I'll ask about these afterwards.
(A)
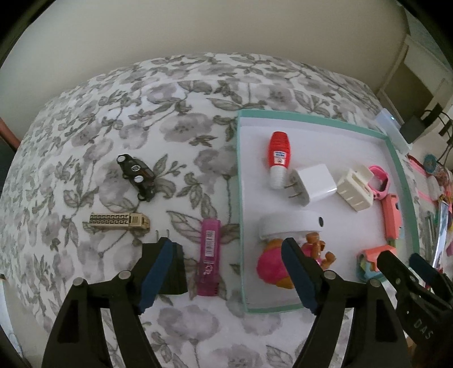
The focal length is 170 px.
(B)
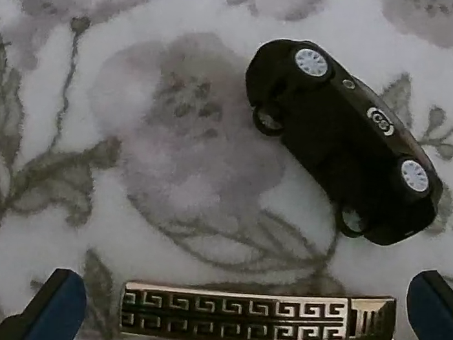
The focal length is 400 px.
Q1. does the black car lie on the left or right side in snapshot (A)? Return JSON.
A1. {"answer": "left"}

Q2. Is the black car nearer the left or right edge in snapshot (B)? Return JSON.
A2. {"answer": "right"}

